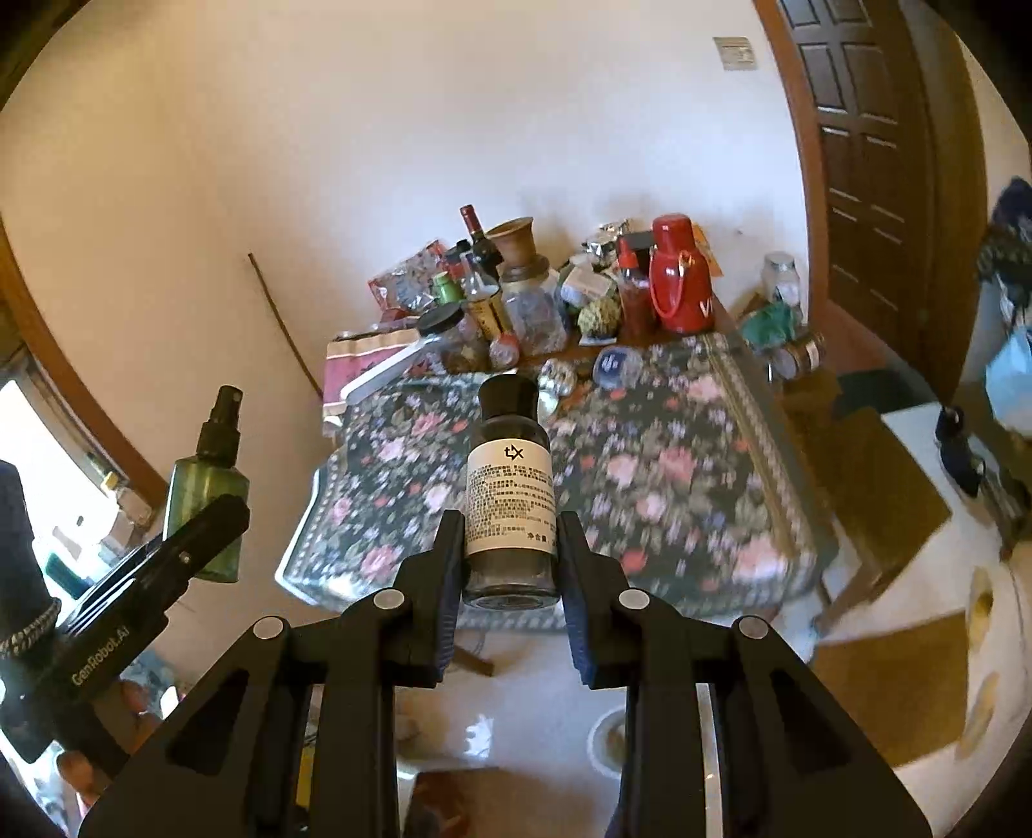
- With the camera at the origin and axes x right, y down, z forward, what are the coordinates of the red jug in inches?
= 10.5, -9.3, 21.1
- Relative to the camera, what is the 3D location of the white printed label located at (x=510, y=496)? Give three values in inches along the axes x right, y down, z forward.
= 0.1, 0.8, 4.4
